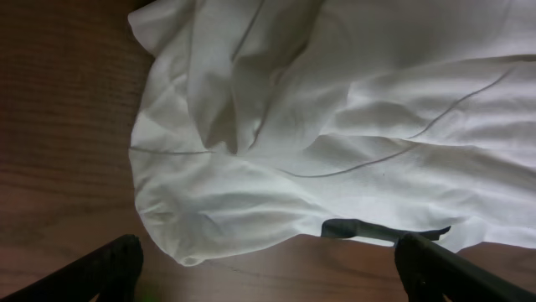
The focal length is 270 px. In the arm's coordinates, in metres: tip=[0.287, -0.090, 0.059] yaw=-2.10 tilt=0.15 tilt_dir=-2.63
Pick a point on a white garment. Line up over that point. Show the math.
White garment: at (333, 108)
Where the gripper would land: (258, 187)
Offset right in the image ~ 0.022 m
Offset up in the image ~ 0.046 m
Image right, in the arm's axes = (cos(yaw), sin(yaw)) = (cos(-2.10), sin(-2.10)) = (-0.505, -0.863)
Image up, in the arm's axes = (-sin(yaw), cos(yaw)) = (0.863, -0.505)
Move = offset right * image right + offset up * image up = 0.022 * (-0.505, -0.863) + 0.046 * (0.863, -0.505) = (0.029, -0.042) m
New position = tip + move = (0.287, -0.090) + (0.029, -0.042) = (0.316, -0.132) m
Distance to move = sqrt(0.029**2 + (-0.042)**2) = 0.051 m
Already lined up (within 0.02 m)? 0.051 >= 0.02, so no
